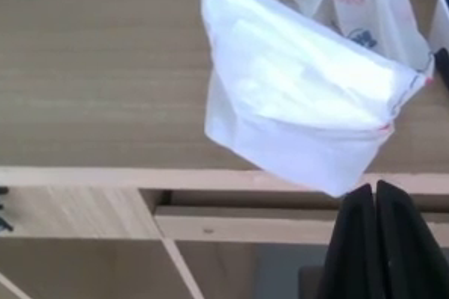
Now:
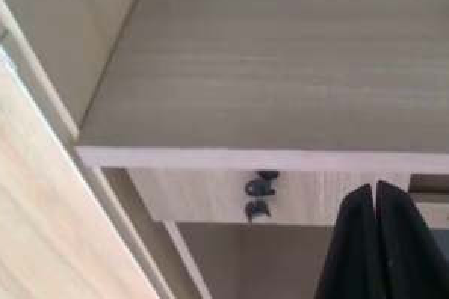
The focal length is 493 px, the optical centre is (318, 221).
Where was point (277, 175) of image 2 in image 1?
[7, 191]
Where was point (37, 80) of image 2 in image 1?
out of view
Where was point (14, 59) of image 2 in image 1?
out of view
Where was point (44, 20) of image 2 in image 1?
out of view
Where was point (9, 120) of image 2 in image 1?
out of view
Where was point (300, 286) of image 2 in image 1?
[168, 294]
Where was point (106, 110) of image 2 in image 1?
out of view
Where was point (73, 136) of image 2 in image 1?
out of view
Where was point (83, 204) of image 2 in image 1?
out of view
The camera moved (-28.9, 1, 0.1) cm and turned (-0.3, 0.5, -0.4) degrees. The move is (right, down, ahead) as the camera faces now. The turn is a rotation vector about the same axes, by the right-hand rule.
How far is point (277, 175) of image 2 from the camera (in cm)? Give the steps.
Same point in image 1: (7, 191)
Lens distortion: small
Corrected for the turn = (7, 191) rotated by (0.3, -0.5, 0.4) degrees = (1, 186)
Shift in x = 1 - 277 = -276 px
Pixels from centre = 1 - 318 = -317 px
Depth = (focal length * move right - pixels from centre * move ahead) / shift = (493 * (-28.9) - (-317) * 0.1) / (-276) = (-14247.7 - (-31.7)) / (-276) = -14216 / (-276) = 51.5 cm
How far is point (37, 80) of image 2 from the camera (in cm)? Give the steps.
Same point in image 1: out of view, so can't triangulate
Estimated depth ~ 42.0 cm
